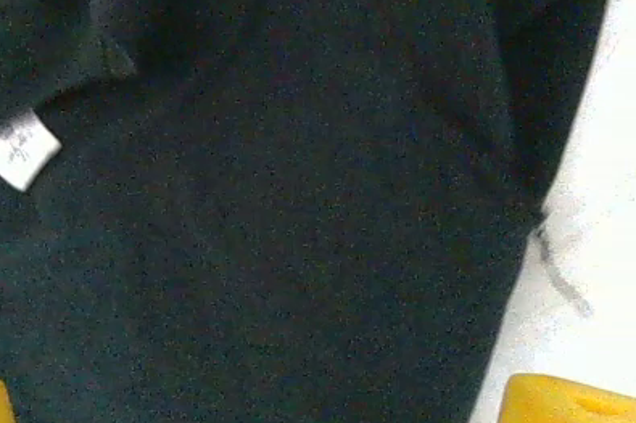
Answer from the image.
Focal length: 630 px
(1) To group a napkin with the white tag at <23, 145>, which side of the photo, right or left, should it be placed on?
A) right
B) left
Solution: B) left
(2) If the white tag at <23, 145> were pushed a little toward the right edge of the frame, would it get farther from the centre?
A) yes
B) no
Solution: B) no
